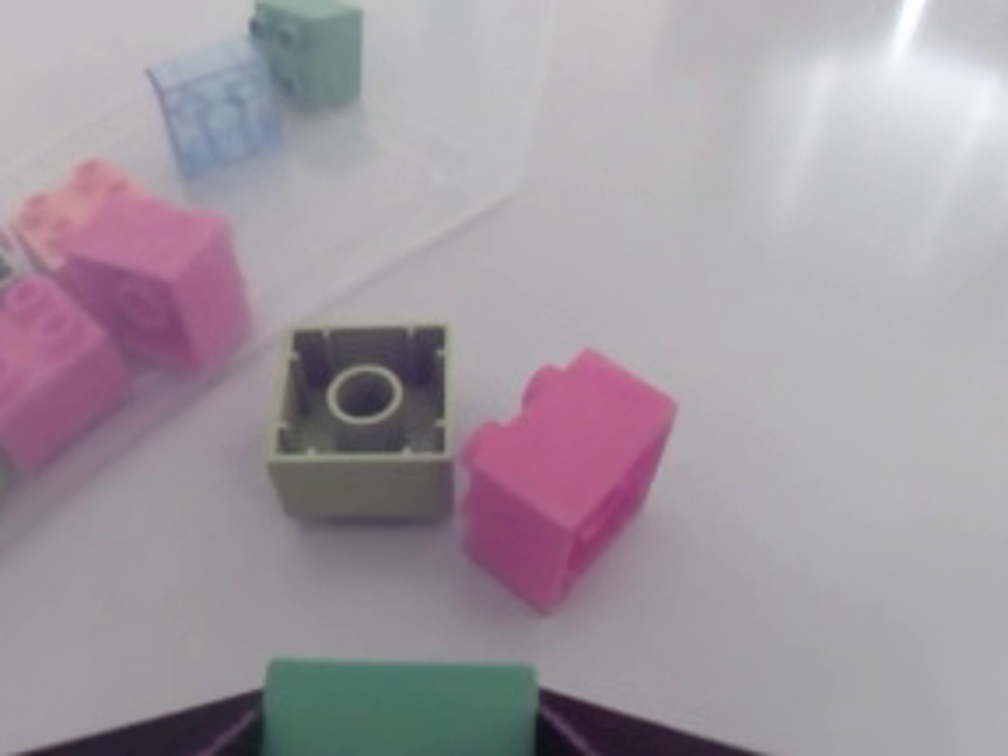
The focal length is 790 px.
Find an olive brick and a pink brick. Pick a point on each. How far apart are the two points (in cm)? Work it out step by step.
Olive brick: pixel (362, 425), depth: about 13.5 cm
Pink brick: pixel (565, 477), depth: about 11.6 cm
Gap across the image: about 3.2 cm
Depth gap = 13.5 - 11.6 = 1.9 cm
Straight-line distance = sqrt(gap across the image^2 + depth gap^2) = sqrt(3.2^2 + 1.9^2) = 3.7 cm
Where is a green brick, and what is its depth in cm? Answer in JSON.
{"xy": [400, 733], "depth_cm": 9.1}
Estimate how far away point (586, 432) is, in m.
0.120
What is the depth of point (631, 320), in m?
0.173
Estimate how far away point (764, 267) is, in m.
0.181
